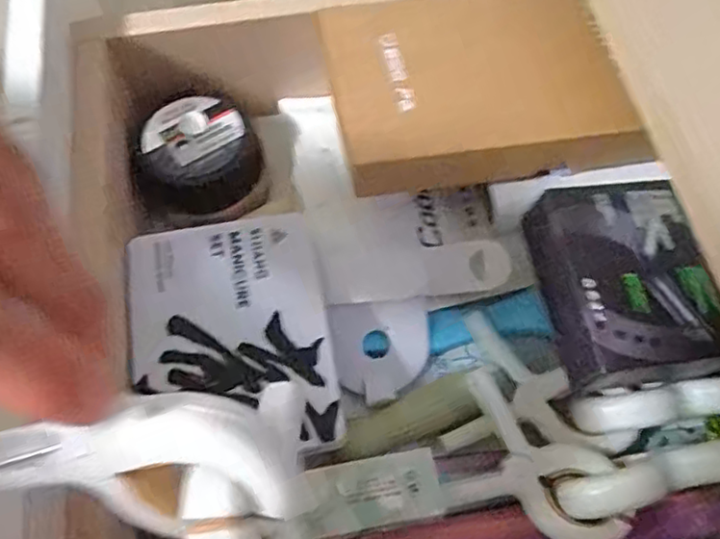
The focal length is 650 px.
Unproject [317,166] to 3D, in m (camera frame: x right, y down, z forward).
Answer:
(-0.024, -0.058, 0.363)

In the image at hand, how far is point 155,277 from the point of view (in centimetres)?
30.9

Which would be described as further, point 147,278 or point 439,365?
point 439,365

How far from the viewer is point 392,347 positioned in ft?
1.111

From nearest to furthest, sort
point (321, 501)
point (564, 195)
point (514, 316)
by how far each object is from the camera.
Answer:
point (321, 501), point (564, 195), point (514, 316)

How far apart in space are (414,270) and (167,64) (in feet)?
0.582

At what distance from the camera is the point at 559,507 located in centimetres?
28.6

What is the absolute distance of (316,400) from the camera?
0.937 feet

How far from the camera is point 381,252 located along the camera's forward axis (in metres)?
0.341

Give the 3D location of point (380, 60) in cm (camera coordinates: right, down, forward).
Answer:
(1.1, -10.7, 32.8)

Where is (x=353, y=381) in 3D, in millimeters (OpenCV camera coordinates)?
(-3, 58, 333)

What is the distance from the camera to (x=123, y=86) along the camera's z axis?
34.8 cm

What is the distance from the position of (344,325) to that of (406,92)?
0.393 ft

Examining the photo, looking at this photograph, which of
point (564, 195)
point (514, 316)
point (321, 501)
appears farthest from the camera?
point (514, 316)

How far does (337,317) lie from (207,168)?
0.105 m

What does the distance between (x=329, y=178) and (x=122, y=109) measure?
0.387 ft

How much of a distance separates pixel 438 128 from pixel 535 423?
14.9cm

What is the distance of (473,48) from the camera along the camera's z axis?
0.334 metres

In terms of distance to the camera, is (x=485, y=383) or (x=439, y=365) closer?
(x=485, y=383)

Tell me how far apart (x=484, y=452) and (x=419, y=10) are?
0.235m

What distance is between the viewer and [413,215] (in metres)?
0.348

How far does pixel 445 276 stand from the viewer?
334mm

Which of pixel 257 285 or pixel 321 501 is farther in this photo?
pixel 257 285
